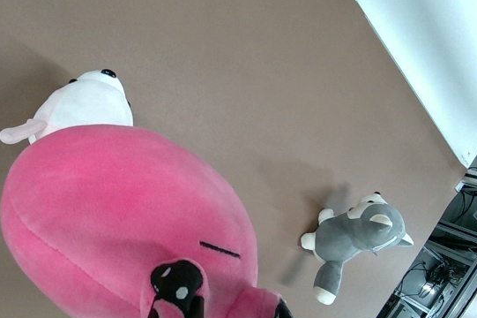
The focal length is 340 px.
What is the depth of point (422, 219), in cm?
103.4
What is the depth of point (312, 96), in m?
0.674
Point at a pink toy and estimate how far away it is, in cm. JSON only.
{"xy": [109, 207], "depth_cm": 18.2}
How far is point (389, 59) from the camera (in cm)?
74.2
